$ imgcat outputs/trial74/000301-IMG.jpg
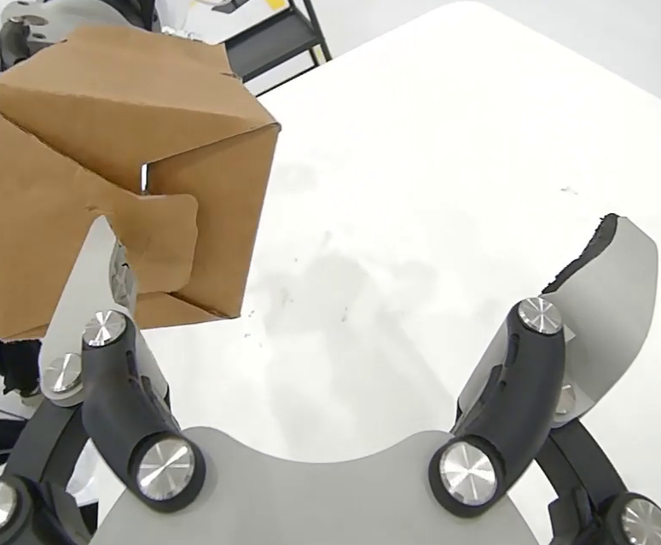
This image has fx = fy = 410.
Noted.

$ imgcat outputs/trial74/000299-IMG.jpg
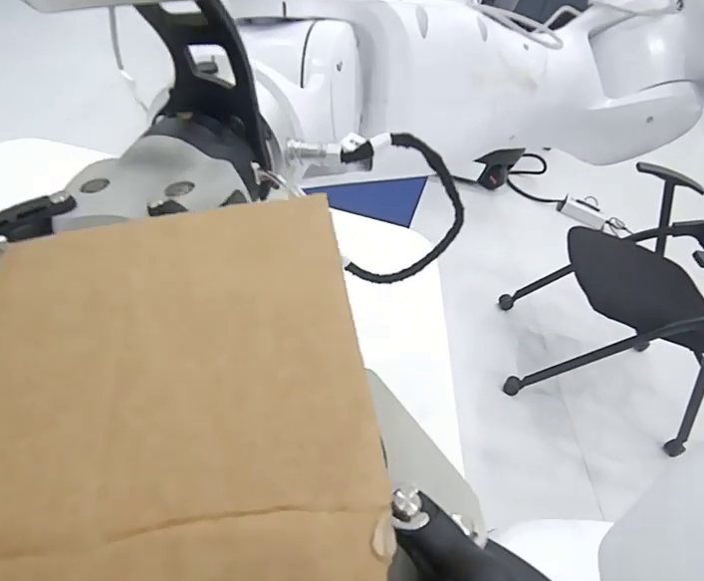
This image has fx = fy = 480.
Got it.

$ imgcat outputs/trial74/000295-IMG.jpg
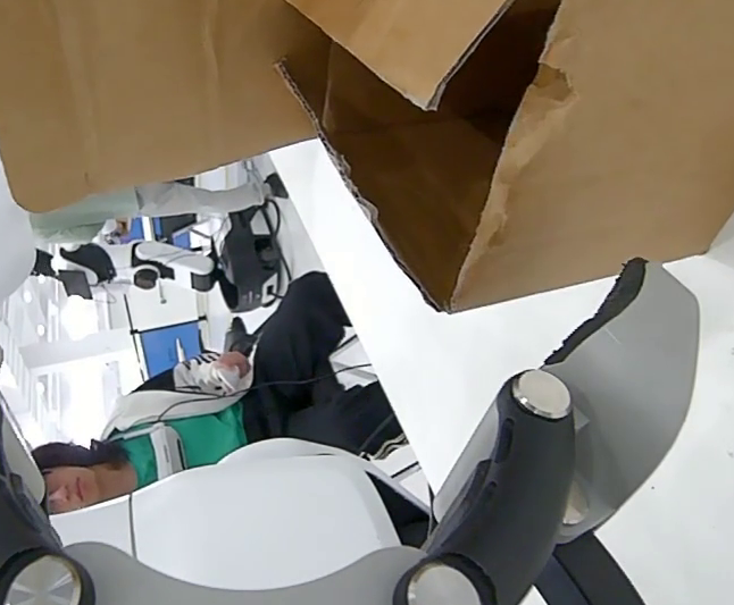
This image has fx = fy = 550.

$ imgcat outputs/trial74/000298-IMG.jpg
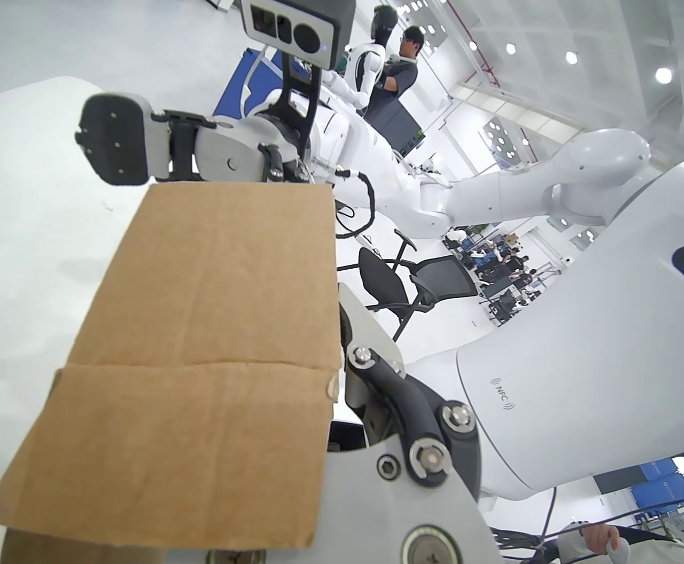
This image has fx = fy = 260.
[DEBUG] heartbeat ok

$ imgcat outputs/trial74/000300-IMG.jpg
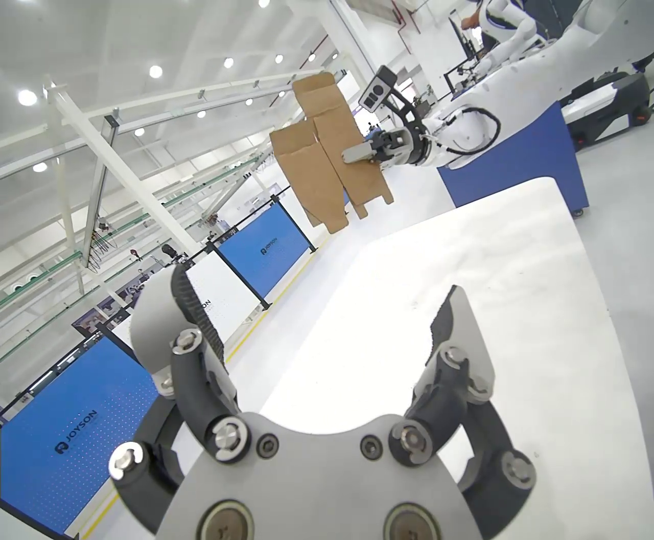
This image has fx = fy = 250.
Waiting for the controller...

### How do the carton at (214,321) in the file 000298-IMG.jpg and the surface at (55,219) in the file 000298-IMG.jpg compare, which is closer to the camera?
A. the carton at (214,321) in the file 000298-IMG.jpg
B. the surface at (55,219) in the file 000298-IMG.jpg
A.

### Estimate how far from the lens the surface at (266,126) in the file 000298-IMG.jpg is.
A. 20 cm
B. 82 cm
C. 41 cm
A.

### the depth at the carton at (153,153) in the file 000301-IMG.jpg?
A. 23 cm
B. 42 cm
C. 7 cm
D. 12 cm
D.

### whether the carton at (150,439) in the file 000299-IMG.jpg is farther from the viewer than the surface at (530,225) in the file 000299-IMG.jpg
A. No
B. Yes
A.

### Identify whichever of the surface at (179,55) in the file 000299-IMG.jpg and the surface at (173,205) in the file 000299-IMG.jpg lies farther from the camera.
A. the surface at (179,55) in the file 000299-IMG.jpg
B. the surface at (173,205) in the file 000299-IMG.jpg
A.

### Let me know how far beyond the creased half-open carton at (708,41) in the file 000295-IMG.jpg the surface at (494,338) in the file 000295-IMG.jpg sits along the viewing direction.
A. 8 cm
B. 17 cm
B.

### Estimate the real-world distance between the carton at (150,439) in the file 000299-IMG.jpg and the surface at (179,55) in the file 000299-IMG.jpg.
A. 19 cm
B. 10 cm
A.

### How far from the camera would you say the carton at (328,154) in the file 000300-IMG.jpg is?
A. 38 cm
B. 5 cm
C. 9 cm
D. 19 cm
A.

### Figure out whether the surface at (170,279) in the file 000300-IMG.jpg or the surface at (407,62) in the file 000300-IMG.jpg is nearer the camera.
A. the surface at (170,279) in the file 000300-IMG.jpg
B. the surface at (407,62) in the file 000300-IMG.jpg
A.

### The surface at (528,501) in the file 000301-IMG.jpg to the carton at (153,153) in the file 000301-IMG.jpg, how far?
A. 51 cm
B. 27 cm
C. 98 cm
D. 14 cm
B.

